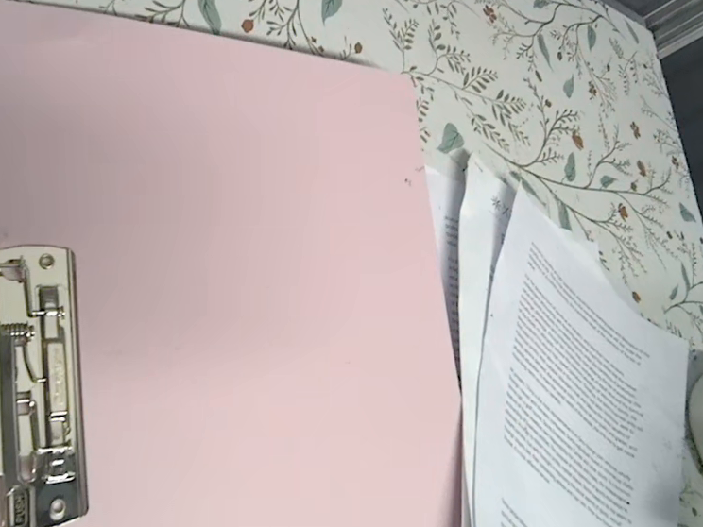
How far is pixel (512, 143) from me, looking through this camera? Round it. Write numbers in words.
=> Fifty centimetres
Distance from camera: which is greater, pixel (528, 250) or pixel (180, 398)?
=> Pixel (528, 250)
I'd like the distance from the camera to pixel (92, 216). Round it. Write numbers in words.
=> Twenty-six centimetres
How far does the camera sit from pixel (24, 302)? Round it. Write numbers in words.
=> Twenty-three centimetres
